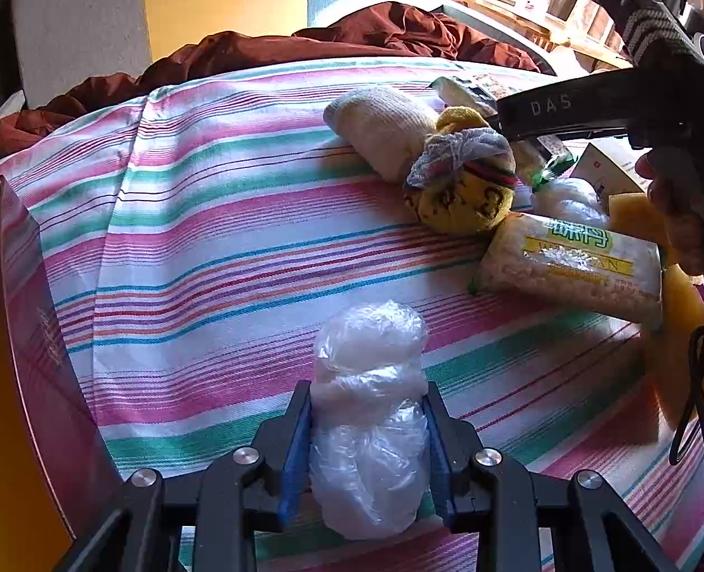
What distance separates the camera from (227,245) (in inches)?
6.71

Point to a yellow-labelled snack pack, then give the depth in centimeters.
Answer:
(575, 267), 13.7 centimeters

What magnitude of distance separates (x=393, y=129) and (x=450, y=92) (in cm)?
6.1

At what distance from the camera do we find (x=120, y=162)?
0.21 meters

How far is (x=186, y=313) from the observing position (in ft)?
0.50

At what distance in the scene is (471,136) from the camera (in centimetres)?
15.3

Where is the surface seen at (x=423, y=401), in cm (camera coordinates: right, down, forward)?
(2.3, 3.7, 10.6)

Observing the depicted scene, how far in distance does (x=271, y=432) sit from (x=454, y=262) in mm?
129

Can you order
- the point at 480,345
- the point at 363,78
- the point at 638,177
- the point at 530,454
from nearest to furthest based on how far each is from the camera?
the point at 530,454, the point at 480,345, the point at 638,177, the point at 363,78

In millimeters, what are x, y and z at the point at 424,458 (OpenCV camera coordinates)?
(22, 52, 94)

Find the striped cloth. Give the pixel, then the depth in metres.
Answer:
(199, 244), 0.171 metres

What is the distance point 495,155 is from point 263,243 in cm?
12.5

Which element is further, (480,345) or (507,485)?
(480,345)

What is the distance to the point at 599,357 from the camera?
0.15 m

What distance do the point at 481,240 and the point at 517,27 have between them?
37.27 inches

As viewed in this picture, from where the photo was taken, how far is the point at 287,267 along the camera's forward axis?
165 millimetres

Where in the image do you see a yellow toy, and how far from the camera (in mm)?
(457, 194), 161 mm

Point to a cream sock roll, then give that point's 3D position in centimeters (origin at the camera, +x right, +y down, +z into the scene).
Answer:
[384,129], at (1.8, -9.1, 18.5)

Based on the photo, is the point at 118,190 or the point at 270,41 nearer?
the point at 118,190

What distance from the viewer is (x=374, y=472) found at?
0.303ft

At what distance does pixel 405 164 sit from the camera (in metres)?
0.18
